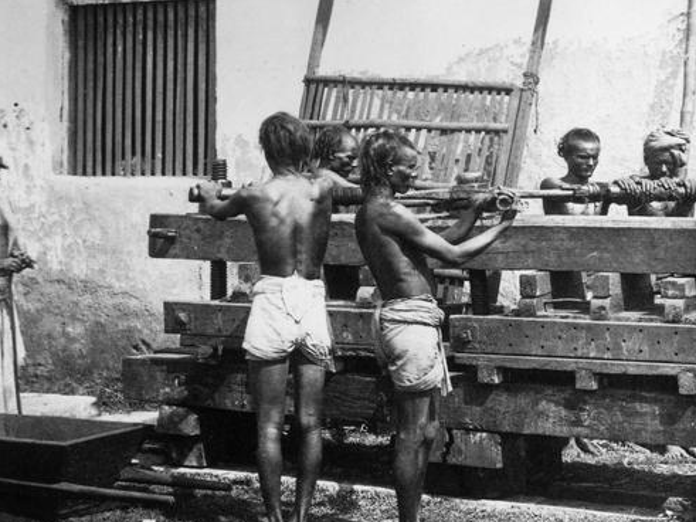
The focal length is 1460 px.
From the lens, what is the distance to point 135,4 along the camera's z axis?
1080cm

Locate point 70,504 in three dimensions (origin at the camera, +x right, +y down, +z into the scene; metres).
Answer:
(-1.29, 1.13, 6.79)

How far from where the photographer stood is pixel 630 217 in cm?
697

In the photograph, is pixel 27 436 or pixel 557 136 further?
pixel 557 136

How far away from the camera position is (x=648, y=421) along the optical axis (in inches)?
267

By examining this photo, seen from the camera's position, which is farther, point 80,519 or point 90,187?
point 90,187

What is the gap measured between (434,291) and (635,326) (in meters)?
0.93

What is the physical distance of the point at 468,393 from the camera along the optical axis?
7168 mm

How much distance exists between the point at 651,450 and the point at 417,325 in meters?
2.96

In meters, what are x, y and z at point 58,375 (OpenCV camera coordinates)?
(-2.16, 0.85, 10.89)

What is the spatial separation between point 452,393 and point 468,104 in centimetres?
236

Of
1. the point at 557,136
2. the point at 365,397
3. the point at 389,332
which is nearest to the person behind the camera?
the point at 389,332

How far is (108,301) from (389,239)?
483cm

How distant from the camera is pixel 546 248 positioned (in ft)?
23.0

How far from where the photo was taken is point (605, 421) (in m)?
6.87

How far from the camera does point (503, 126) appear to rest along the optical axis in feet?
28.4

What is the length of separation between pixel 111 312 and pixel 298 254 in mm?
4505

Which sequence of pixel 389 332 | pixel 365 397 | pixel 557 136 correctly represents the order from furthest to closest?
pixel 557 136, pixel 365 397, pixel 389 332

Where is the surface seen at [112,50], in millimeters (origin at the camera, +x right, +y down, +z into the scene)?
(-1761, -1575, 10870)

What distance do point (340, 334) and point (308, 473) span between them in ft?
3.58

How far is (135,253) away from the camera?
1059cm

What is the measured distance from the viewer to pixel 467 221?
21.1ft
